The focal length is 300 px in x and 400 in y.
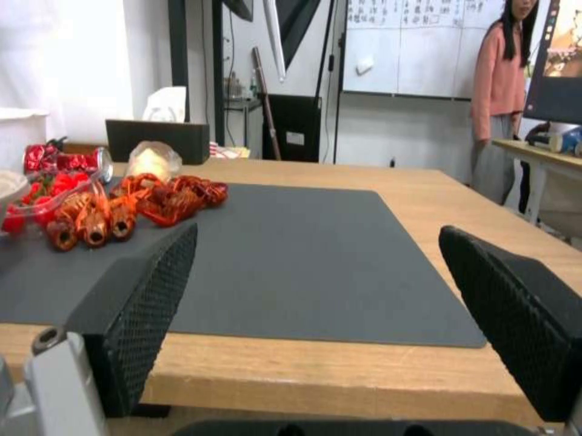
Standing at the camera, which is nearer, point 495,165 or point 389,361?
point 389,361

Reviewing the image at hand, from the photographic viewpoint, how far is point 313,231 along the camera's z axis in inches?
15.98

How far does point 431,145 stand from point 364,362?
3.108 m

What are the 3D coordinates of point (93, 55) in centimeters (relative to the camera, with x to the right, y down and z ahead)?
(-49.1, -31.5, 72.8)

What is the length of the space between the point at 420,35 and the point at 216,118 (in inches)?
73.11

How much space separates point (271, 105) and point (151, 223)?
2479 millimetres

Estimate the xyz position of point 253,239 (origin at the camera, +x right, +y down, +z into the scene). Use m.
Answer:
(-0.047, 0.016, 0.381)

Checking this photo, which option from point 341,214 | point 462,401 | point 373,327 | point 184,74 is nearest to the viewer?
point 462,401

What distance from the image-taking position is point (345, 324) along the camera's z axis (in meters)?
0.245

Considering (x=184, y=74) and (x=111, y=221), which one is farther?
(x=184, y=74)

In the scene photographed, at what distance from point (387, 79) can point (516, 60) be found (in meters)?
0.875

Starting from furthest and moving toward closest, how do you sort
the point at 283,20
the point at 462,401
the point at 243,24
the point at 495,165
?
the point at 243,24, the point at 495,165, the point at 283,20, the point at 462,401

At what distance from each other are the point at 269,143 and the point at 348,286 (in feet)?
8.717

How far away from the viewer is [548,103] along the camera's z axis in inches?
43.16

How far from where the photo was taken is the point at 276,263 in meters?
0.327

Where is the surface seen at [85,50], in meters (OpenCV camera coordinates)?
(-0.512, -0.325, 0.728)

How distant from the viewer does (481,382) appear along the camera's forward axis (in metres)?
0.198

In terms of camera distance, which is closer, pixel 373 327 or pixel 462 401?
pixel 462 401

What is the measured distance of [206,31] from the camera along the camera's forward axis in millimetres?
1383

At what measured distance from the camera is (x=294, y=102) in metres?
2.715

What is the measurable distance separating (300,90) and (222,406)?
9.083ft

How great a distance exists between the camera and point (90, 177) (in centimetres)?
50.3

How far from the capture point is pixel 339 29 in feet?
8.465
